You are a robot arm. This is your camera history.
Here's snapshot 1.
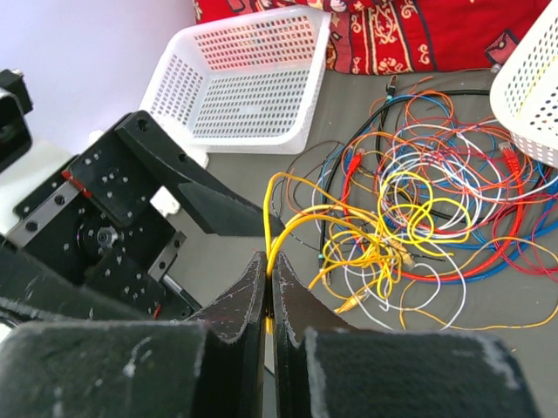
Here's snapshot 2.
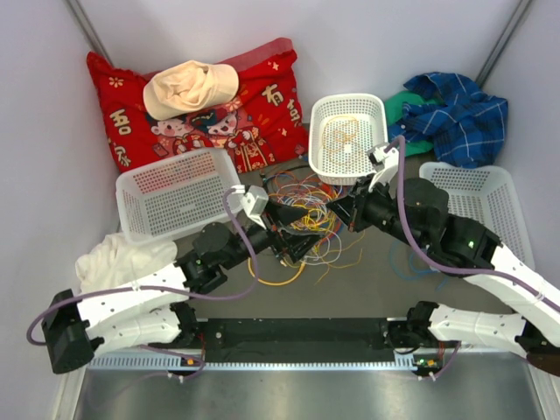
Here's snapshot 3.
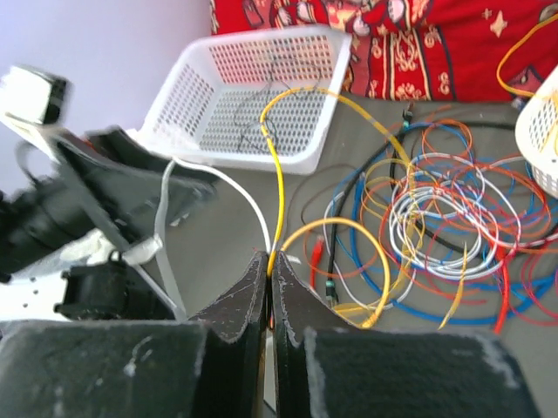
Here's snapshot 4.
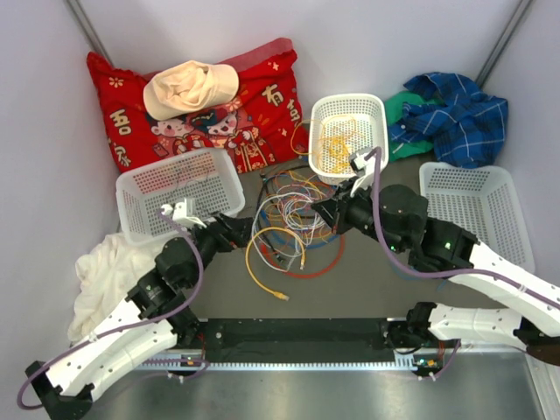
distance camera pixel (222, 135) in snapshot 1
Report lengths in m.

0.670 m

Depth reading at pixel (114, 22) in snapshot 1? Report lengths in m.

0.652 m

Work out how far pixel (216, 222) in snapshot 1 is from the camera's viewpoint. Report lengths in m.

0.239 m

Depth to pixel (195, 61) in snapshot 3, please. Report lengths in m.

0.684 m

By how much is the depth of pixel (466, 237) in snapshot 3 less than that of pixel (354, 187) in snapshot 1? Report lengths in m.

0.086 m

